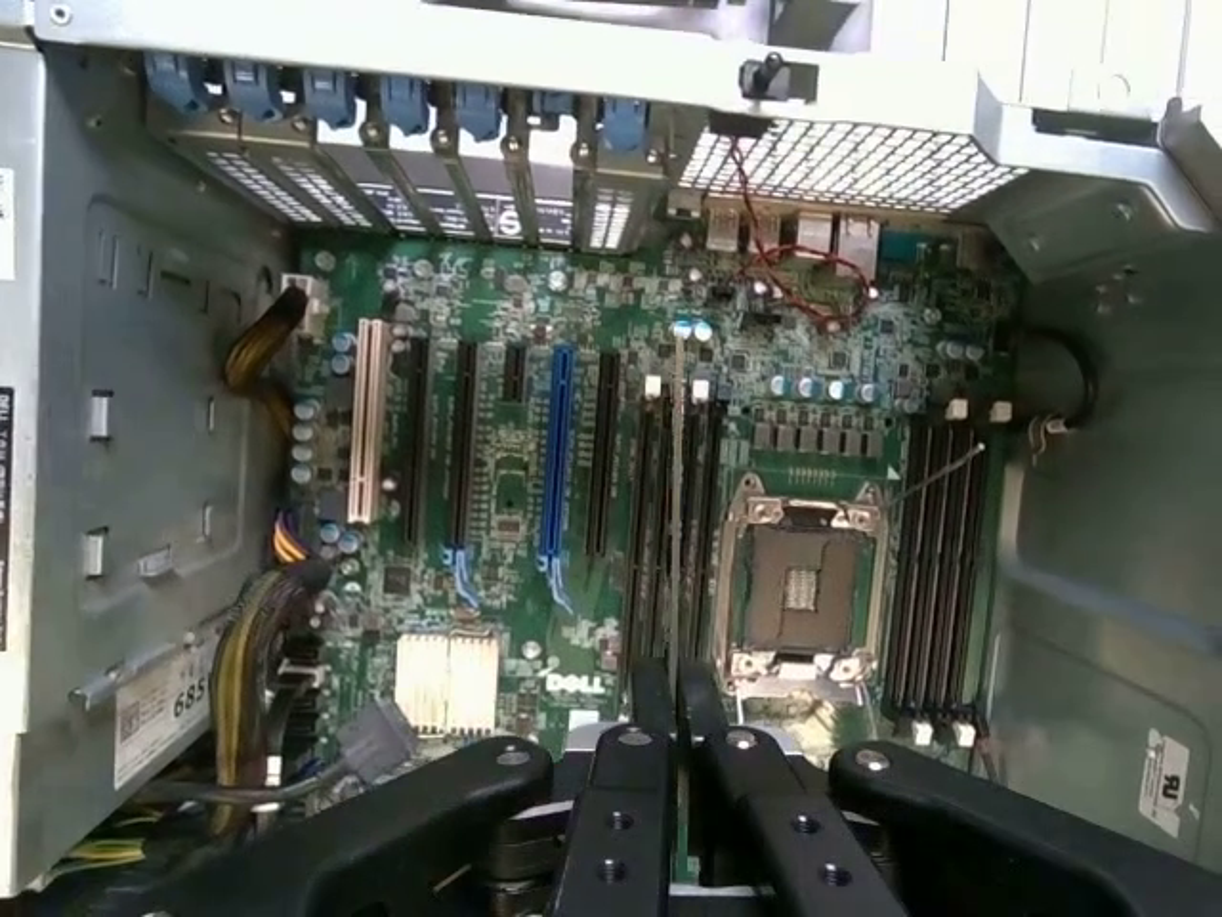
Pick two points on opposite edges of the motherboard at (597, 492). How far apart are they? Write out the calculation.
Real size ≈ 28.9 cm
Edges: (289, 492), (928, 492)
Apparent size = 928 − 289 = 639 px
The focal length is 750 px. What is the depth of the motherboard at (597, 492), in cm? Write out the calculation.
Depth = focal length × real size ÷ apparent size = 750 × 28.9 ÷ 639 = 33.9 cm
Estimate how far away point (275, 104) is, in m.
0.206
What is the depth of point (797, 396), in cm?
34.1
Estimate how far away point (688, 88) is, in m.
0.182
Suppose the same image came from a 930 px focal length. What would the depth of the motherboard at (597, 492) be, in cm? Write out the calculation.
Depth = focal length × real size ÷ apparent size = 930 × 28.9 ÷ 639 = 42.1 cm
